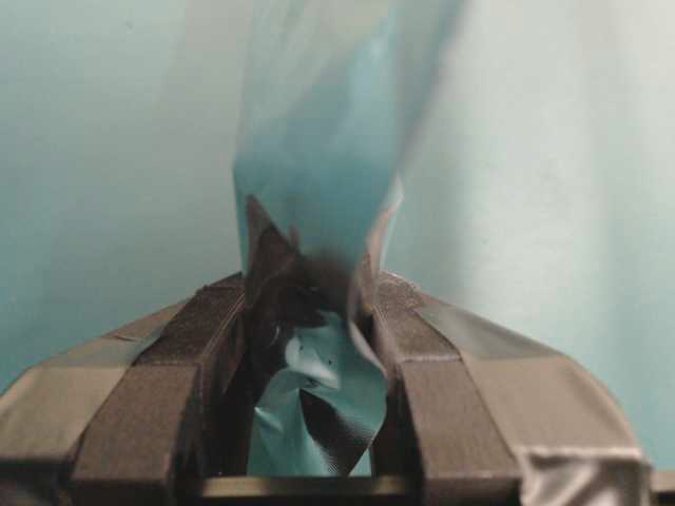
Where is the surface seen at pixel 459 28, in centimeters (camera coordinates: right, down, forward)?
(4.3, -7.1, 21.7)

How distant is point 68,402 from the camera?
0.247ft

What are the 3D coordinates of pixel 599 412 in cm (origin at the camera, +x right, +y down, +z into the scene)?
(3.0, 1.8, 7.2)

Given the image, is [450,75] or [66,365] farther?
[450,75]

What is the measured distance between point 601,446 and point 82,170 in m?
0.143

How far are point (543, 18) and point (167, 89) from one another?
129 mm

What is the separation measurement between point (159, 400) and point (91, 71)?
14.1 cm

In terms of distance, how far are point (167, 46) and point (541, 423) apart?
0.165m

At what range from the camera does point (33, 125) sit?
17.7 centimetres

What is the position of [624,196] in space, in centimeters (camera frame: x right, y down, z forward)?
(8.5, -1.5, 19.0)

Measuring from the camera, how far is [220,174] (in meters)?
0.176

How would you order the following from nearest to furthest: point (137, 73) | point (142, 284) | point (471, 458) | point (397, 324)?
point (471, 458), point (397, 324), point (142, 284), point (137, 73)

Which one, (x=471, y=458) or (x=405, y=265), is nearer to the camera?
(x=471, y=458)

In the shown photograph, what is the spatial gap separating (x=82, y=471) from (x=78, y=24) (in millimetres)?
172

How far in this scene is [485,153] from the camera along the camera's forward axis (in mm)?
192

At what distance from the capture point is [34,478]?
0.065 meters

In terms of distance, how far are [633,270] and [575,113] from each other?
5.5cm

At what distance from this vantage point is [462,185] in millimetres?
184

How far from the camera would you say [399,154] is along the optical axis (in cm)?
19.0

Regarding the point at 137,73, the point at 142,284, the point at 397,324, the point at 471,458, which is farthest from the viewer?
the point at 137,73

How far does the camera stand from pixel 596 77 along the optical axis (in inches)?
8.43

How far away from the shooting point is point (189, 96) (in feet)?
0.615
